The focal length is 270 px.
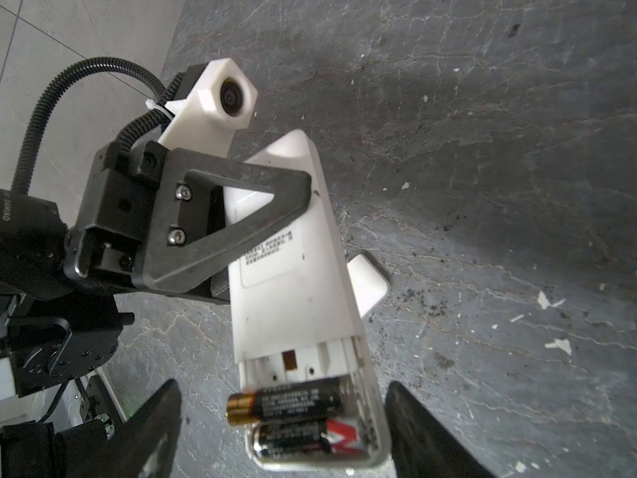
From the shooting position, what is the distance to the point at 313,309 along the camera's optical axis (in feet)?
0.314

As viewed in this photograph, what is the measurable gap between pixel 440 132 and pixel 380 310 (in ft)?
0.462

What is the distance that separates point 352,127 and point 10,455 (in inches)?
19.58

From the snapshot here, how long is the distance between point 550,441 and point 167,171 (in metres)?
0.256

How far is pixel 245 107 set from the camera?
17.6 centimetres

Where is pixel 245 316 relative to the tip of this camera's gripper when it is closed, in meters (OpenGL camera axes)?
(-0.017, 0.021, -0.013)

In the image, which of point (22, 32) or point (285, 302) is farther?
point (22, 32)

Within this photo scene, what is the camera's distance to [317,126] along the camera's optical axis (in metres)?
0.279

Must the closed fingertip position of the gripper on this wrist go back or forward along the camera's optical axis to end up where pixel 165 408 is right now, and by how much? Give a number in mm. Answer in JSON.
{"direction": "back", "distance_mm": 21}

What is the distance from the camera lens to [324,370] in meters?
0.091

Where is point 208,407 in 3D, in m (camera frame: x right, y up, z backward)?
(-0.128, -0.182, -0.293)

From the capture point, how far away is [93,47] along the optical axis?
424 millimetres

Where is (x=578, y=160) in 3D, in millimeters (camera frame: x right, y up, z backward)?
(158, 45, -188)

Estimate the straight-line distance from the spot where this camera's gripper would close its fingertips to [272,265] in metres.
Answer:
0.043

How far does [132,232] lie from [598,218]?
10.15 inches

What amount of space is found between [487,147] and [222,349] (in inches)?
12.01

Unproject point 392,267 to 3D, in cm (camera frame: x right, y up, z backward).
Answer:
(5.8, -2.2, -22.7)

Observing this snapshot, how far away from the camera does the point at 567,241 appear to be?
0.185 metres

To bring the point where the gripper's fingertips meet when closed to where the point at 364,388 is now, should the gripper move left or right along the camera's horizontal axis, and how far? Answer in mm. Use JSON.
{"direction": "right", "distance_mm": 28}

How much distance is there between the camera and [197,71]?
16.5 cm

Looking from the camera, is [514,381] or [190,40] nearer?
[514,381]

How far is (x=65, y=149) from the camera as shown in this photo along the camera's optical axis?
0.437m

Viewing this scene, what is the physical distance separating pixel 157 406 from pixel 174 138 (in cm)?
13.7

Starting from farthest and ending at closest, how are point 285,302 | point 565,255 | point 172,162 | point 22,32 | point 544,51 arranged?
point 22,32 → point 544,51 → point 565,255 → point 172,162 → point 285,302

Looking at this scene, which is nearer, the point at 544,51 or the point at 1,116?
the point at 544,51

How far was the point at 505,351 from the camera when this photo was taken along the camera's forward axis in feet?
0.620

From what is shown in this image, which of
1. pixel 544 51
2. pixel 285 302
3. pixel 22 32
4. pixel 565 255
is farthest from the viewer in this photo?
pixel 22 32
